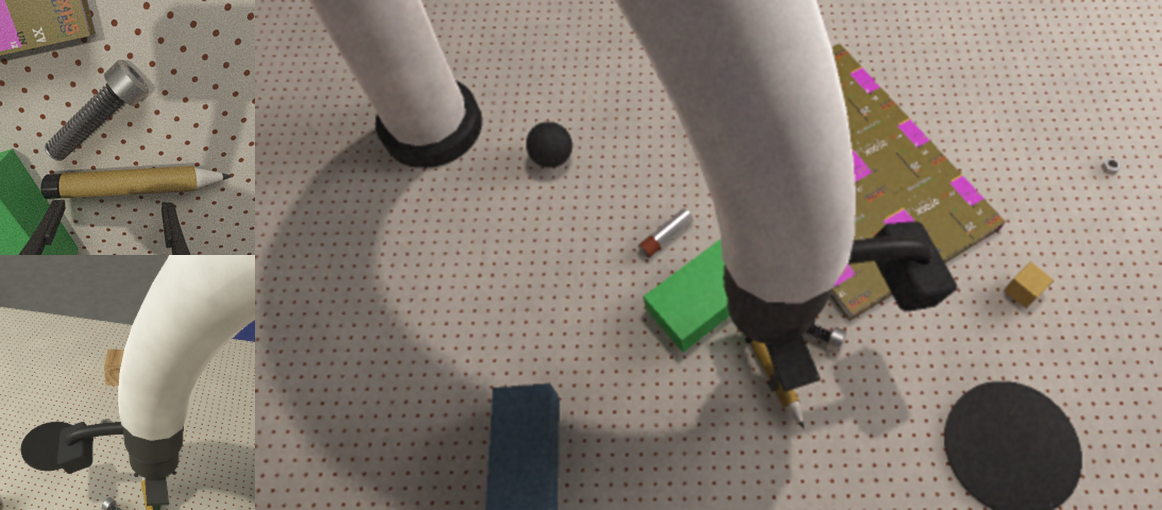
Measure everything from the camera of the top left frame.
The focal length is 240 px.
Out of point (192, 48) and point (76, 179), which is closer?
point (192, 48)

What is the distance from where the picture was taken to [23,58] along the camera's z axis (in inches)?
4.26

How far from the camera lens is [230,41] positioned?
10.1 cm

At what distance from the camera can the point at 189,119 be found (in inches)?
4.61

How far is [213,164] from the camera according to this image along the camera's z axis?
127mm

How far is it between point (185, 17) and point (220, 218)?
0.115 m

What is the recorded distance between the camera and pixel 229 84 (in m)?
0.109

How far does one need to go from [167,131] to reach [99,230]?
0.079 meters

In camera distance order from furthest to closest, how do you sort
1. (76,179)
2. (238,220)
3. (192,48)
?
(238,220), (76,179), (192,48)

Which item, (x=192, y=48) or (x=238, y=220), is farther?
(x=238, y=220)

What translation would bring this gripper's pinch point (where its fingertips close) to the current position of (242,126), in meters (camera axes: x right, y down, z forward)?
(0.064, -0.039, -0.003)

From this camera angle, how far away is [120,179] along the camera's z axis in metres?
0.121

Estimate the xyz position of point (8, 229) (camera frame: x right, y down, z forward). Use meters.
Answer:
(-0.057, 0.049, 0.117)

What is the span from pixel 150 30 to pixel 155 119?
1.61 inches

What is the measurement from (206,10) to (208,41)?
0.012 metres

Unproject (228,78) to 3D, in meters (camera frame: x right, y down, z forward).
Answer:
(0.046, -0.023, 0.108)

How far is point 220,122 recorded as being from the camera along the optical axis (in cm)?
11.7

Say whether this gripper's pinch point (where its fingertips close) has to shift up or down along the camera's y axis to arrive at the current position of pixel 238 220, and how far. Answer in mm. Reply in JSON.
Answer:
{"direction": "down", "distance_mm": 18}

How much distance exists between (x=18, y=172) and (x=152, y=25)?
0.098 meters

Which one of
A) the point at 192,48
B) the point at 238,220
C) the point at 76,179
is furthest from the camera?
the point at 238,220

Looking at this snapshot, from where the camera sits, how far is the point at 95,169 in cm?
13.2

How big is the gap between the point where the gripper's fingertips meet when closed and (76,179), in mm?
23

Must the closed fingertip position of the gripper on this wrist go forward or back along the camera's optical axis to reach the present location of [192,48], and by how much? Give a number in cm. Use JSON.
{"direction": "back", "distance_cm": 1.7}

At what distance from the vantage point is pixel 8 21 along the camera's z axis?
0.089 metres

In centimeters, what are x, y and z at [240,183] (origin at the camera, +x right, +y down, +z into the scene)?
(6.3, 3.1, 13.2)
